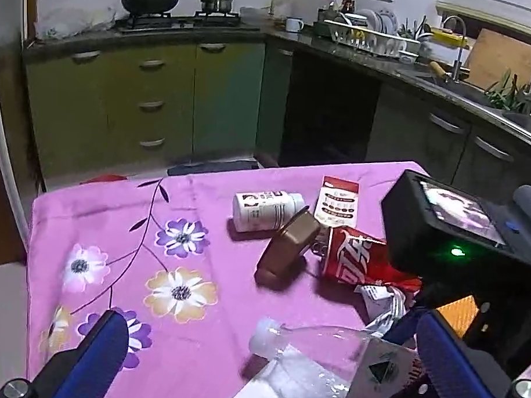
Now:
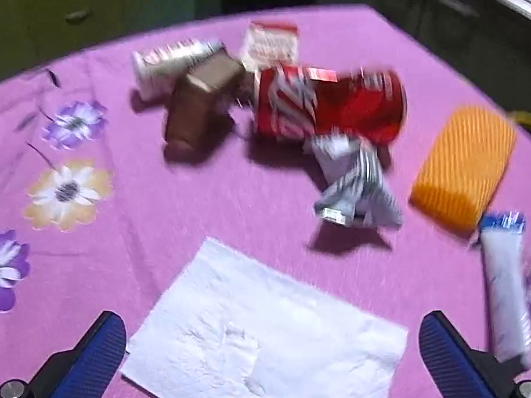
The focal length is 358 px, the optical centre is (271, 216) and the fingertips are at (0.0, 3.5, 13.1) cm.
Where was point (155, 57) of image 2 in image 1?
[253, 201]
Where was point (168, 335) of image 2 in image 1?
out of view
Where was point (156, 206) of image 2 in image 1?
[250, 316]
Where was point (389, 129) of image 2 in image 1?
[416, 281]
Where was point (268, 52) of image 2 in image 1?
[336, 207]
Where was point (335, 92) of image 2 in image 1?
[382, 253]
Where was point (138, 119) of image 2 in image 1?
[234, 246]
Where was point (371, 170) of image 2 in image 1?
[399, 311]
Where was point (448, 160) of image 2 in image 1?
[455, 305]
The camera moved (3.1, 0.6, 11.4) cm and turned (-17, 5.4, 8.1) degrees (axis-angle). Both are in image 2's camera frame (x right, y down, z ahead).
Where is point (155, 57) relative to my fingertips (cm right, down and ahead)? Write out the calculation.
Match in image 1: (253, 201)
Lens distortion: too large to triangulate
Depth ~ 27.9 cm
Right of the camera ~ -10.1 cm
Down from the camera ~ -13.9 cm
Offset = (right, down, depth) - fingertips = (-10.1, -13.9, 27.9) - (0.0, 3.5, 13.1) = (-10.1, -17.4, 14.8) cm
If I closed now, would that point be between the fingertips? no
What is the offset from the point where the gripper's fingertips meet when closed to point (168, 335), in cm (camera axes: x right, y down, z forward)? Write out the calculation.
Match in image 1: out of view, so can't triangulate
Depth ~ 17.6 cm
Right of the camera ~ -5.4 cm
Down from the camera ~ 6.3 cm
Offset = (right, down, depth) - fingertips = (-5.4, 6.3, 17.6) - (0.0, 3.5, 13.1) = (-5.4, 2.8, 4.5) cm
If I closed now, would that point be between the fingertips? no
